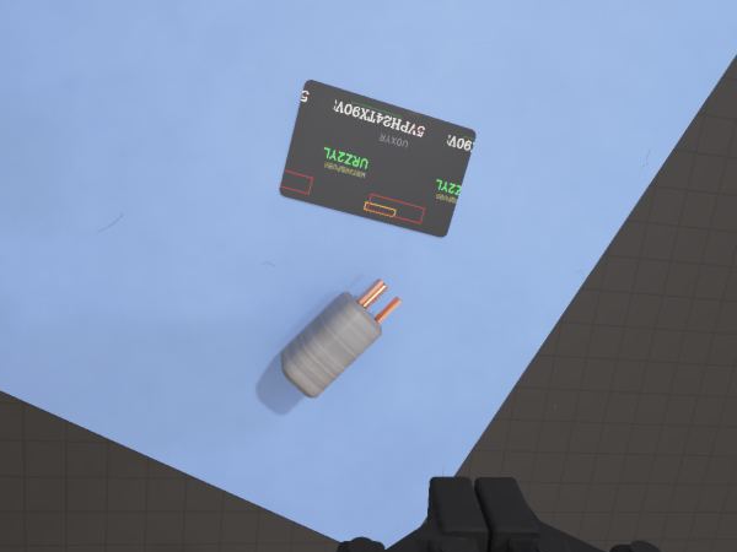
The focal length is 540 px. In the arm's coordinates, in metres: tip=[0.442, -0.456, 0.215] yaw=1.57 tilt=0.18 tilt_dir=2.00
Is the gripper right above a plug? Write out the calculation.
Plug: pixel (334, 340)
Where the gripper would land: (354, 330)
Error right in the image ≈ -0.009 m
Error up in the image ≈ -0.004 m
Image right, in the arm's axes = (cos(yaw), sin(yaw)) = (cos(1.57), sin(1.57)) = (0.001, 1.000)
Image up, in the arm's axes = (-sin(yaw), cos(yaw)) = (-1.000, 0.001)
Move = error right × image right + error up × image up = -0.009 × (0.001, 1.000) + (-0.004) × (-1.000, 0.001) = (0.004, -0.009) m
New position = tip + move = (0.442, -0.456) + (0.004, -0.009) = (0.446, -0.465) m
Distance to move = √(0.004² + (-0.009)²) = 0.010 m
Lined up (within 0.02 m)? 0.010 < 0.02, so yes
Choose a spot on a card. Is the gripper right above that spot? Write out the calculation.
Card: pixel (376, 160)
Where the gripper would land: (354, 330)
Error right in the image ≈ 0.016 m
Error up in the image ≈ 0.075 m
Image right, in the arm's axes = (cos(yaw), sin(yaw)) = (cos(1.57), sin(1.57)) = (0.001, 1.000)
Image up, in the arm's axes = (-sin(yaw), cos(yaw)) = (-1.000, 0.001)
Move = error right × image right + error up × image up = 0.016 × (0.001, 1.000) + 0.075 × (-1.000, 0.001) = (-0.075, 0.016) m
New position = tip + move = (0.442, -0.456) + (-0.075, 0.016) = (0.367, -0.440) m
Distance to move = √((-0.075)² + 0.016²) = 0.077 m
Lined up (within 0.02 m)? 0.077 ≥ 0.02, so no
